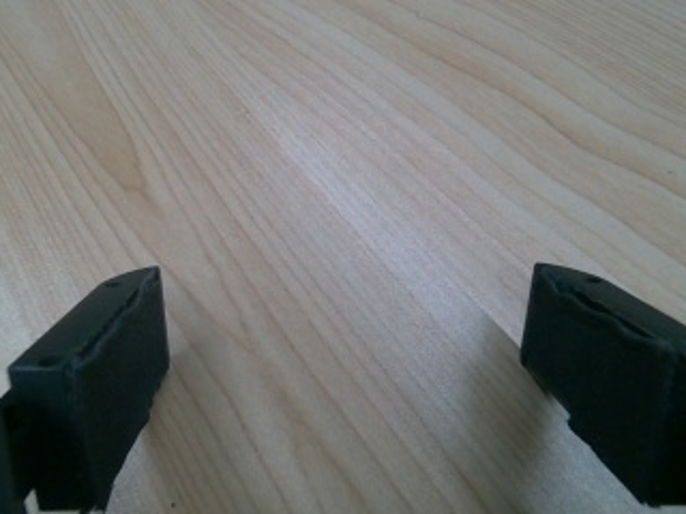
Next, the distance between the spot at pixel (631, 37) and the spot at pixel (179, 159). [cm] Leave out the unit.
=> 15.2
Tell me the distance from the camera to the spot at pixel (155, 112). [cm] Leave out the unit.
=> 13.3
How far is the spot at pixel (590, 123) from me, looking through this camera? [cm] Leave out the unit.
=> 14.1
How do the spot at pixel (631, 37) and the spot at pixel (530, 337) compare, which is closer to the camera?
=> spot at pixel (530, 337)
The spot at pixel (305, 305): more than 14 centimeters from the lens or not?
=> no
